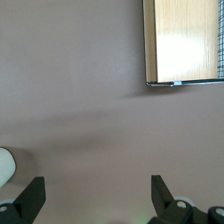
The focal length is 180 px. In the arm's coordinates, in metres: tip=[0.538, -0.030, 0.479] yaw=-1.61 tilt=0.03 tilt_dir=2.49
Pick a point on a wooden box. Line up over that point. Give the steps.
Wooden box: pixel (188, 42)
Spot straight below the gripper: (111, 106)
Error right in the image ≈ 0.199 m
Error up in the image ≈ 0.177 m
Image right, in the arm's axes = (cos(yaw), sin(yaw)) = (cos(-1.61), sin(-1.61)) = (-0.039, -0.999)
Image up, in the arm's axes = (-sin(yaw), cos(yaw)) = (0.999, -0.039)
Move = error right × image right + error up × image up = 0.199 × (-0.039, -0.999) + 0.177 × (0.999, -0.039) = (0.169, -0.206) m
Goal = tip + move = (0.538, -0.030) + (0.169, -0.206) = (0.707, -0.236) m
Length of the move = √(0.169² + (-0.206)²) = 0.266 m
Lined up before moving (within 0.02 m)? 0.266 ≥ 0.02, so no
